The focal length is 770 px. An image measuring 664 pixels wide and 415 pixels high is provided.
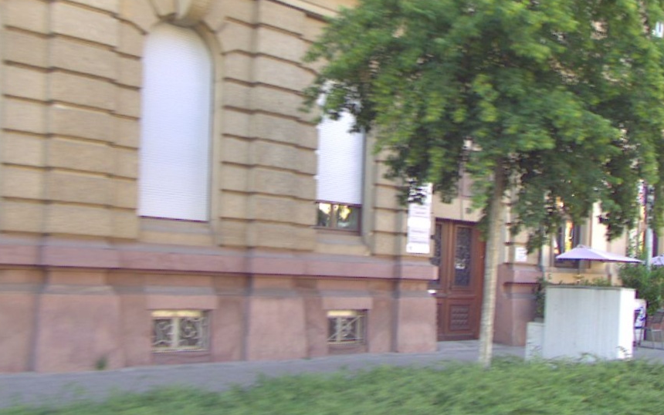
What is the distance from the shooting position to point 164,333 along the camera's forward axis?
11.0 metres

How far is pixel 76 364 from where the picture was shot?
9.68 meters

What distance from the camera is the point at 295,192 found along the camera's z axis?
1248cm

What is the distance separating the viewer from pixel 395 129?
330 inches

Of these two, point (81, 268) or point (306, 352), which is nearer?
point (81, 268)

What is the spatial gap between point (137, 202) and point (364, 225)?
4578mm

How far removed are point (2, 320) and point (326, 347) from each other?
17.9 feet

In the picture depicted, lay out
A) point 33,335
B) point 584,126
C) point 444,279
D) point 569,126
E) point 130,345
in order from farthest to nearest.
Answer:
point 444,279
point 130,345
point 33,335
point 584,126
point 569,126

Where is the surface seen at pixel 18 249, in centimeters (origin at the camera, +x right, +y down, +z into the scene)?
(-395, 50, 945)

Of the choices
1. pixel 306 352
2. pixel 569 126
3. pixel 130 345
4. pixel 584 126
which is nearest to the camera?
pixel 569 126

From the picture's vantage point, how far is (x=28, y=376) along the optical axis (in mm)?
8786

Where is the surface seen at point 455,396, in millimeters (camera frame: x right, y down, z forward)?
(1101, 1633, 6788)

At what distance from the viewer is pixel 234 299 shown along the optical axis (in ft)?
38.2

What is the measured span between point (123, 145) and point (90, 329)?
2.52 m

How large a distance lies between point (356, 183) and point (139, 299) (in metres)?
5.01

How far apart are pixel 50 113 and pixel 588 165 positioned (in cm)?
659

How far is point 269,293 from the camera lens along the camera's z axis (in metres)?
12.0

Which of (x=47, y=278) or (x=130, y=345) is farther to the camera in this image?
(x=130, y=345)

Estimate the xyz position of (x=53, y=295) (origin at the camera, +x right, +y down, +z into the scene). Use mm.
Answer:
(-3567, 1075, 9579)

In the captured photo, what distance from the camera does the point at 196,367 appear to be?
10.2m

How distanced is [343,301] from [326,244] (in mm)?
982

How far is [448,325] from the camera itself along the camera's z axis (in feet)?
52.6

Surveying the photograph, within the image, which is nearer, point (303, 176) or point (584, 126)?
point (584, 126)
